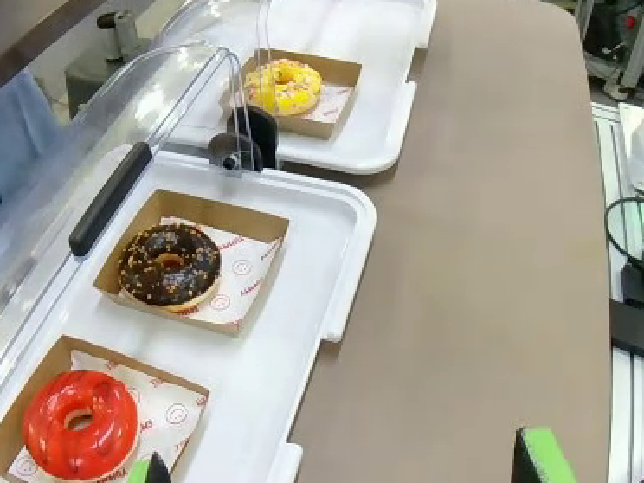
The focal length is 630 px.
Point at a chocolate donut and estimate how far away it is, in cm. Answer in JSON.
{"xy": [170, 265], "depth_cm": 54.3}
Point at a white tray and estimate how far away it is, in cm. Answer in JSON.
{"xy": [239, 464], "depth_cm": 45.6}
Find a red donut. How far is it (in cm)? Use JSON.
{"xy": [85, 450], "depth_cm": 43.0}
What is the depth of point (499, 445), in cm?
47.3
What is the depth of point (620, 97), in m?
2.237
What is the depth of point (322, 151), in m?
0.663
